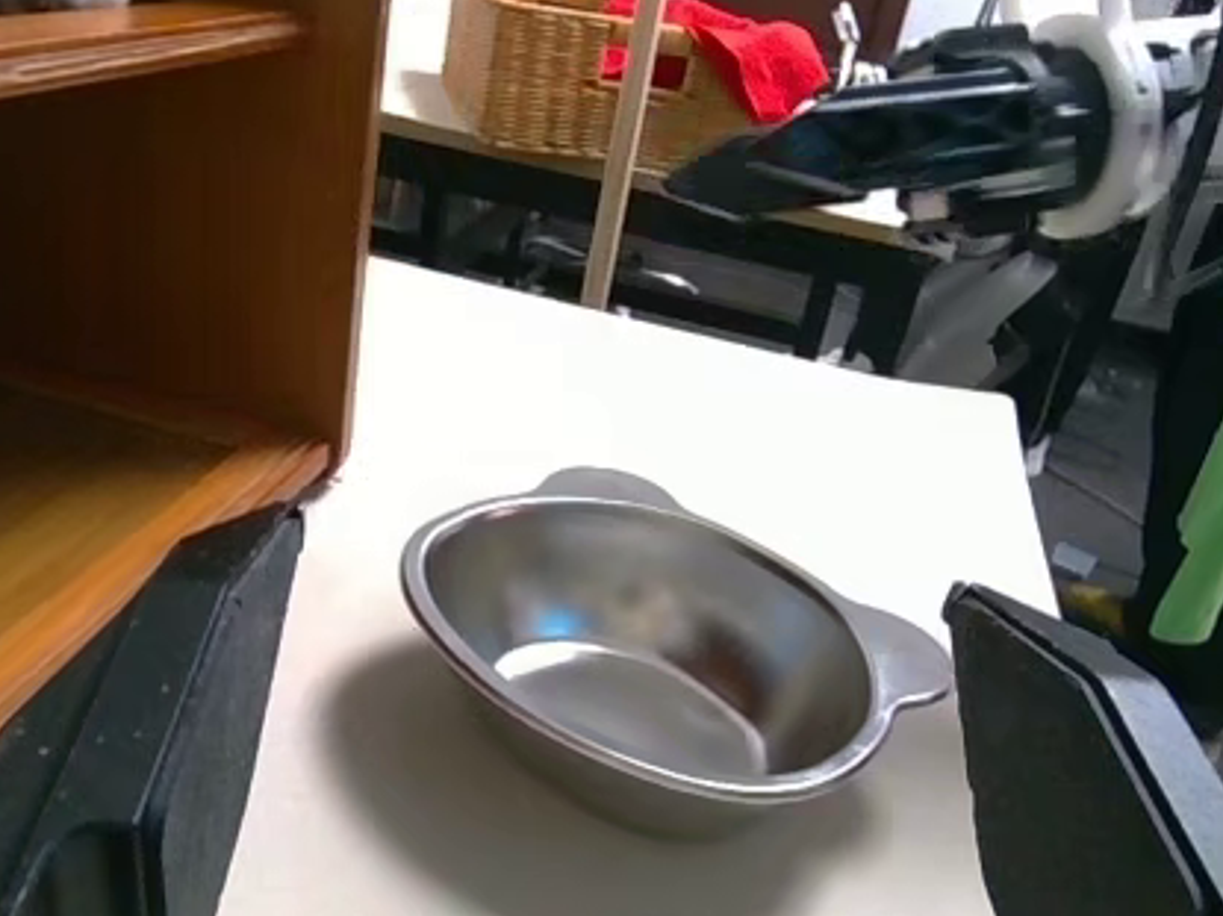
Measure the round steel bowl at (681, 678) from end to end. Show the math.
Real size: about 14.4 cm
Edges: (416, 535), (852, 770)
Size in pixels = sqrt((852 - 416)^2 + (770 - 535)^2) = 495 px
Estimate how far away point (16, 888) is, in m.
0.07
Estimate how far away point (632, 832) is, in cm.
32.7
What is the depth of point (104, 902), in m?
0.07
